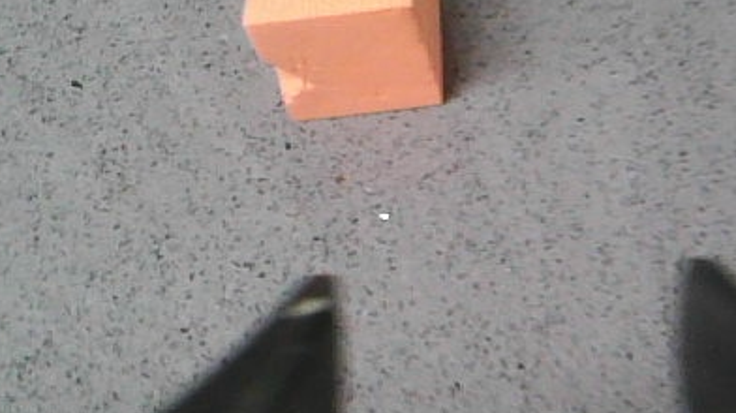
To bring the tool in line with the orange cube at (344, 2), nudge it left.
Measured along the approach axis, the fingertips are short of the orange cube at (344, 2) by 20.6 cm.
